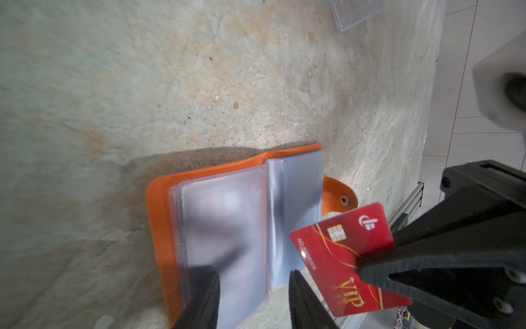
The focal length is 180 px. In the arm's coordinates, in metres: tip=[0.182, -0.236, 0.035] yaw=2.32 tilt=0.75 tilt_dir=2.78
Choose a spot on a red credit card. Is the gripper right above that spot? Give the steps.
Red credit card: at (353, 235)
Spot straight below the gripper: (235, 267)
Offset right in the image: about 0.062 m
Offset up in the image: about 0.012 m
Image right, in the arm's axes = (cos(yaw), sin(yaw)) = (cos(2.32), sin(2.32)) = (-0.681, 0.732)
Image up, in the arm's axes = (-sin(yaw), cos(yaw)) = (-0.732, -0.681)
Move = offset right * image right + offset up * image up = 0.062 * (-0.681, 0.732) + 0.012 * (-0.732, -0.681) = (-0.051, 0.037) m
Target = tip + move = (0.182, -0.236) + (-0.051, 0.037) = (0.131, -0.199) m
Length of the move = sqrt((-0.051)^2 + 0.037^2) = 0.063 m
Lined up (within 0.02 m)? 0.063 >= 0.02, so no
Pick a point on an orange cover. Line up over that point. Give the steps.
Orange cover: at (337, 190)
Spot straight below the gripper: (235, 267)
Offset right in the image: about 0.104 m
Offset up in the image: about 0.028 m
Image right, in the arm's axes = (cos(yaw), sin(yaw)) = (cos(2.32), sin(2.32)) = (-0.681, 0.732)
Image up, in the arm's axes = (-sin(yaw), cos(yaw)) = (-0.732, -0.681)
Move = offset right * image right + offset up * image up = 0.104 * (-0.681, 0.732) + 0.028 * (-0.732, -0.681) = (-0.091, 0.057) m
Target = tip + move = (0.182, -0.236) + (-0.091, 0.057) = (0.091, -0.179) m
Length of the move = sqrt((-0.091)^2 + 0.057^2) = 0.107 m
Lined up before moving (within 0.02 m)? 0.107 >= 0.02, so no
